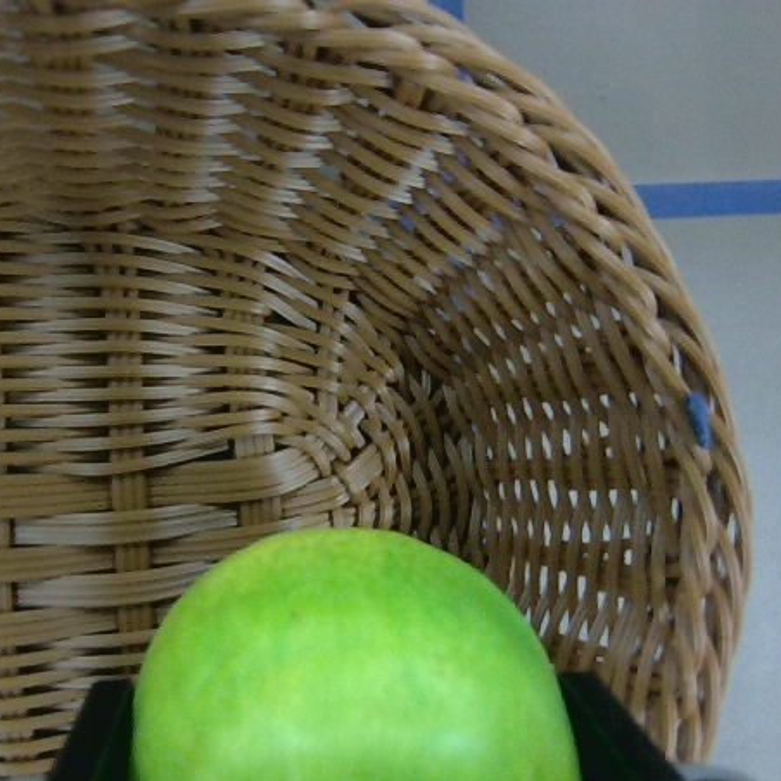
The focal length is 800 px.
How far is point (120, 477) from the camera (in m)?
0.20
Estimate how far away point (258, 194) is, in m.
0.19
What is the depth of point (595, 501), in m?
0.19
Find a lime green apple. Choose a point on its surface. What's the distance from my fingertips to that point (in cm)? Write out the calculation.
Where the fingertips would meet: pixel (340, 704), depth ≈ 16.0 cm
Lime green apple: pixel (341, 681), depth ≈ 12.4 cm
Ahead = object depth − fingertip depth = 12.4 − 16.0 = -3.6 cm
Right of the fingertips ≈ -0.3 cm
Down from the fingertips ≈ -1.7 cm
Distance = √(ahead² + right² + down²) = √((-3.6)² + (-0.3)² + (-1.7)²) = 4.0 cm
